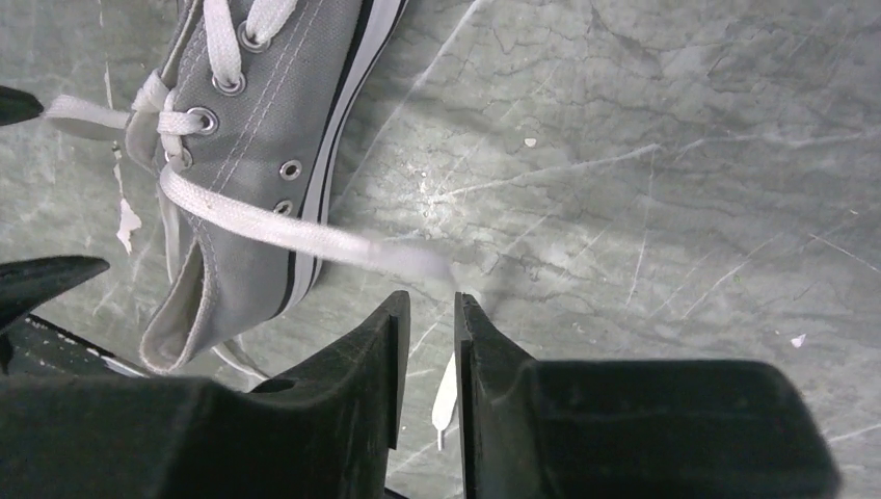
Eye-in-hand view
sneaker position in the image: (261, 125)
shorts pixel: no shorts visible
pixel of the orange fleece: not found
